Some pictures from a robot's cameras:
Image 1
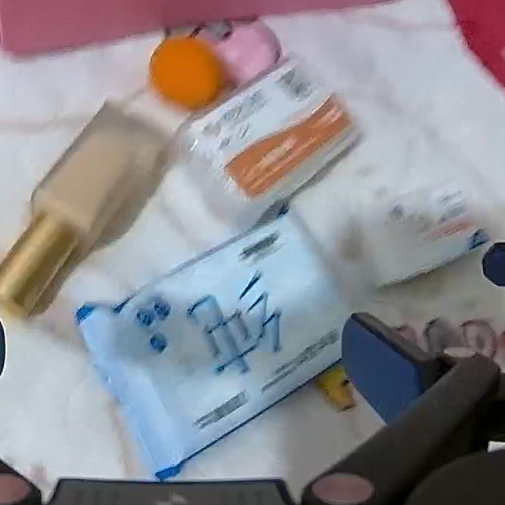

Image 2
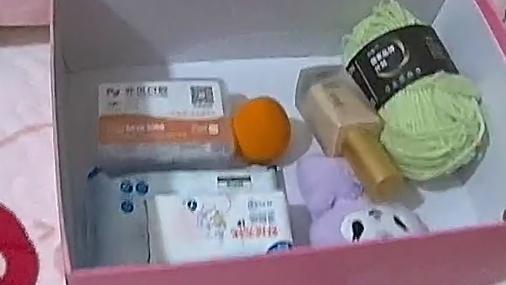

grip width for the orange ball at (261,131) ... 3.8 centimetres
